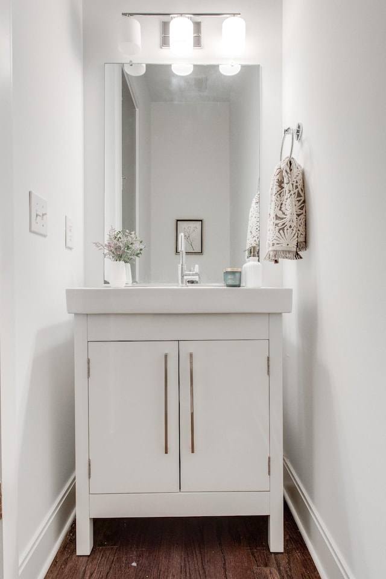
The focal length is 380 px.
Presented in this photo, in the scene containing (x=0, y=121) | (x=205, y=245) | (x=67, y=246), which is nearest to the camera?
(x=0, y=121)

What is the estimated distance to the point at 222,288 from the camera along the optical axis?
4.00 feet

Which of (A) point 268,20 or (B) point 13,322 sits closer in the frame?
(B) point 13,322

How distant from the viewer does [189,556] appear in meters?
1.22

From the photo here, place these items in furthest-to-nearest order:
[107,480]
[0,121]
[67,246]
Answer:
[67,246]
[107,480]
[0,121]

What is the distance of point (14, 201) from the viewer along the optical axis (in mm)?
1016

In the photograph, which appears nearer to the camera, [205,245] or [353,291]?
[353,291]

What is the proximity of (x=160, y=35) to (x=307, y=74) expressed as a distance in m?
0.76

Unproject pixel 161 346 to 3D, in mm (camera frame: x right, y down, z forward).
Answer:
(-99, 182, 1223)

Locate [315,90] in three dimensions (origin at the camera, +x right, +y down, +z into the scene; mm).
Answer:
(412, -672, 1291)

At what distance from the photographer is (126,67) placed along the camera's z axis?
1.73 metres

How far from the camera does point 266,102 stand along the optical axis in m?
1.76

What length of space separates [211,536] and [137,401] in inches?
22.0

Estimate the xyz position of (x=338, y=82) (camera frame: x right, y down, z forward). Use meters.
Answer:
(0.41, -0.58, 1.07)

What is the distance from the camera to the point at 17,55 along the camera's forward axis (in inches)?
41.0

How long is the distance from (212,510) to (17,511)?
1.92 feet

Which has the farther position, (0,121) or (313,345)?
(313,345)

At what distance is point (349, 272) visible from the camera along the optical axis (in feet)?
3.25

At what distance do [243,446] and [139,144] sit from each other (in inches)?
53.1

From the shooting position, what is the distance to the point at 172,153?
175 cm

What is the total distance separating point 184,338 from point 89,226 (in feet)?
2.69

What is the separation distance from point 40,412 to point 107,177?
1.06 meters

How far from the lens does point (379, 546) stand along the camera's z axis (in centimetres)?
82
